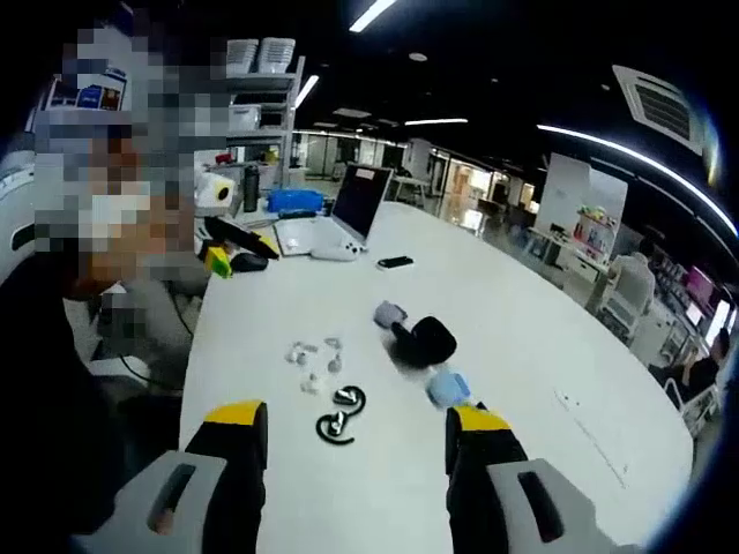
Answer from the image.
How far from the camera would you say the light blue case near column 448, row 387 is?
29.8 cm
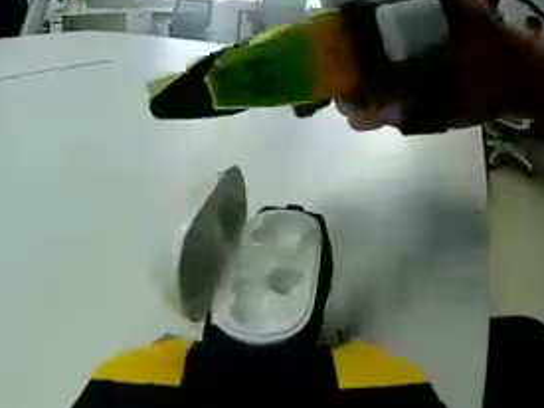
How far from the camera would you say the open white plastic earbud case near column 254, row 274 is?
10.8 cm
